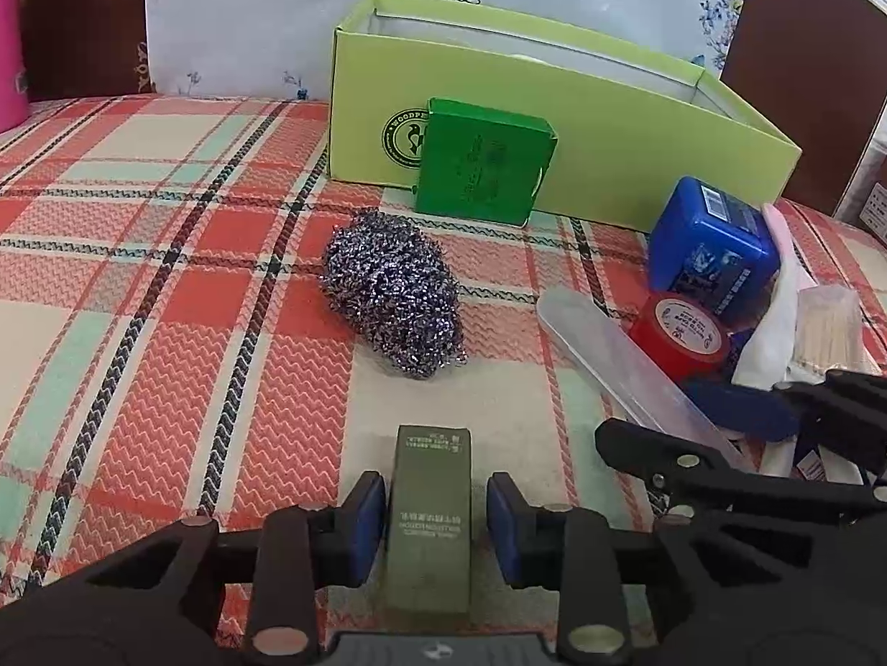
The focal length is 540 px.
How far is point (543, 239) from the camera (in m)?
0.281
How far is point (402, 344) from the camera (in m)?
0.190
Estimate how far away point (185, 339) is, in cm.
19.4
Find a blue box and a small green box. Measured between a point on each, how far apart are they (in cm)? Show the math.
Blue box: pixel (714, 252), depth ≈ 23.6 cm
Small green box: pixel (486, 158), depth ≈ 25.4 cm
Gap across the image ≈ 12.2 cm
Depth gap = 25.4 - 23.6 = 1.8 cm
Distance = √(gap across the image² + depth gap²) = √(12.2² + 1.8²) = 12.3 cm
